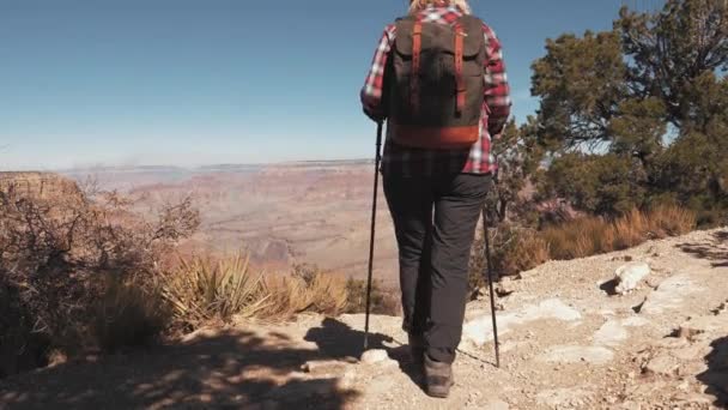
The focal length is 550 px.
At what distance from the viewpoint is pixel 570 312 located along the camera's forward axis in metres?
4.16

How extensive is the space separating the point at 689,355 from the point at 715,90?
9411mm

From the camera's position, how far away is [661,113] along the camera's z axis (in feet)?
34.9

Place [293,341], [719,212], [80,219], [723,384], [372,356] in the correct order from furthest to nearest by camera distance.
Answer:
[719,212] > [80,219] > [293,341] > [372,356] > [723,384]

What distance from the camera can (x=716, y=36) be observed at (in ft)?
36.0

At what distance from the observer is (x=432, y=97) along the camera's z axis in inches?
92.1

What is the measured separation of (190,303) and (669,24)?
1148cm

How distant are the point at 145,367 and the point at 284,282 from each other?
1919mm

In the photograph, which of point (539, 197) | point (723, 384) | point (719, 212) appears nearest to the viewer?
point (723, 384)

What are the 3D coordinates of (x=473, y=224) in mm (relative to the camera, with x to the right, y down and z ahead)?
(539, 97, 2707)

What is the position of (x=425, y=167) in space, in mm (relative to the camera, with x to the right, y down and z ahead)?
(287, -175, 2559)

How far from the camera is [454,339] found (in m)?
2.68

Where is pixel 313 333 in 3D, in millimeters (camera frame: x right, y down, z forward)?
(-401, 1015, 4340)

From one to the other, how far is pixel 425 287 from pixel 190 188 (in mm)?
3865

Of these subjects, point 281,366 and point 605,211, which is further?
point 605,211

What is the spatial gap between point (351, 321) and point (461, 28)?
3132 mm

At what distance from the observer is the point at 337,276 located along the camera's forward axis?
20.9 feet

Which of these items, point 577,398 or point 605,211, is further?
point 605,211

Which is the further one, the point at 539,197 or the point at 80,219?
the point at 539,197

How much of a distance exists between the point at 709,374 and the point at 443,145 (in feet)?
5.17

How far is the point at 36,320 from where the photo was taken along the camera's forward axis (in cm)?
413

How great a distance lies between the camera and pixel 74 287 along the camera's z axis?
14.8 ft

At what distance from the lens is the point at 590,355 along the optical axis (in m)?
3.18
